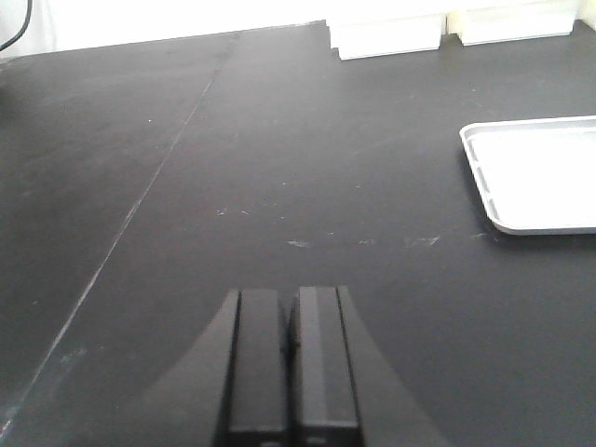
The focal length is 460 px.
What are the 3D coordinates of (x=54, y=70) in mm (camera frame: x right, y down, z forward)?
(-385, -220, 766)

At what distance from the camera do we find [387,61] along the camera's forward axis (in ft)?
1.918

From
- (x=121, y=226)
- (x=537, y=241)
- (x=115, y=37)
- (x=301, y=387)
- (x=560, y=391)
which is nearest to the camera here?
(x=301, y=387)

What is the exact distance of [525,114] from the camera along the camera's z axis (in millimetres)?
427

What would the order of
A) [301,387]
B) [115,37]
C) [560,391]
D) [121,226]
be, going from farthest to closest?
[115,37] → [121,226] → [560,391] → [301,387]

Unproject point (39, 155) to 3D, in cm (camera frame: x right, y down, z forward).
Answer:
(-27.3, -5.2, 51.1)

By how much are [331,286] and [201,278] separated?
91 millimetres

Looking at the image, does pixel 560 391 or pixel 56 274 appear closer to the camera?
pixel 560 391

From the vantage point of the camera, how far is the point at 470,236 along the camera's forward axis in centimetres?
31.0

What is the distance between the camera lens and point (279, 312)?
0.335ft

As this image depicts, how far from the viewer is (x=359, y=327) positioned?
0.314 feet

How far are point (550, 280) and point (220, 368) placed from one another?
25.2cm

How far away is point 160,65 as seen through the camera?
70.7 cm

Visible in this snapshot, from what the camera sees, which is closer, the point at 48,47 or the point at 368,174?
the point at 368,174

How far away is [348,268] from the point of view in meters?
0.303

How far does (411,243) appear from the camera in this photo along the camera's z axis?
1.029 ft

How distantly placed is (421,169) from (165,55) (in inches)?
20.45

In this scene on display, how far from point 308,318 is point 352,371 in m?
0.018

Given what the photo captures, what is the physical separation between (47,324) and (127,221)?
107 mm

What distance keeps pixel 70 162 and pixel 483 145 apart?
40.7cm

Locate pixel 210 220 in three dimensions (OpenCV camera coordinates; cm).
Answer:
(-6.1, 1.4, 36.9)

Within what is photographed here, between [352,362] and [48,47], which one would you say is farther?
[48,47]

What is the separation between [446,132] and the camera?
422 millimetres
